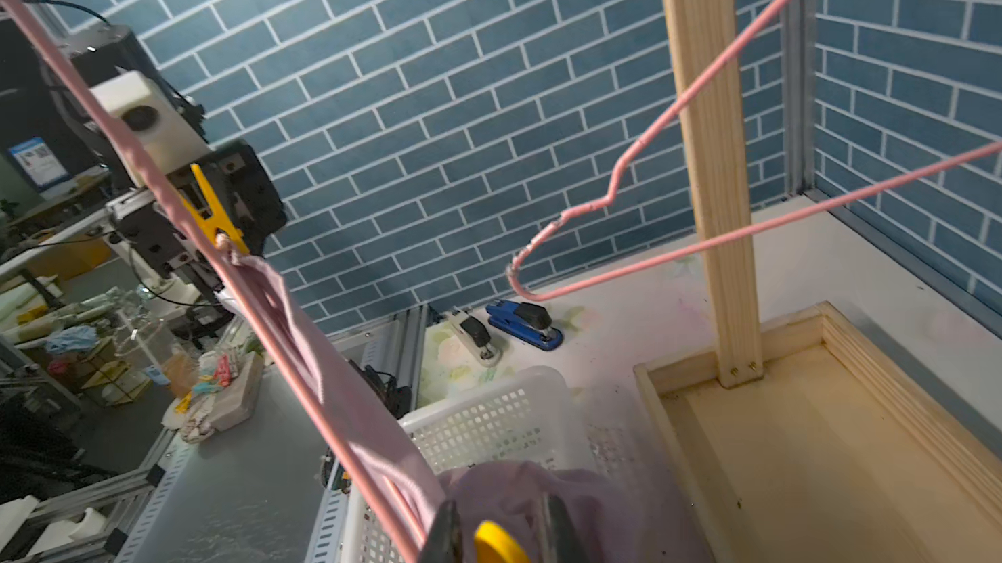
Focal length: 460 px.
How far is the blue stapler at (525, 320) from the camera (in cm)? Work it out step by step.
Actual span ≈ 13.5 cm
Opposite edges: (489, 304), (563, 338)
Span in pixels = √((563 - 489)² + (338 - 304)²) = 81 px
Distance = focal length × actual span / span in pixels = 460 × 13.5 / 81 = 76.7 cm
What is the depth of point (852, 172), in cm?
69.4
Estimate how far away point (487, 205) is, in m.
0.831
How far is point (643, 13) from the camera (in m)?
0.686
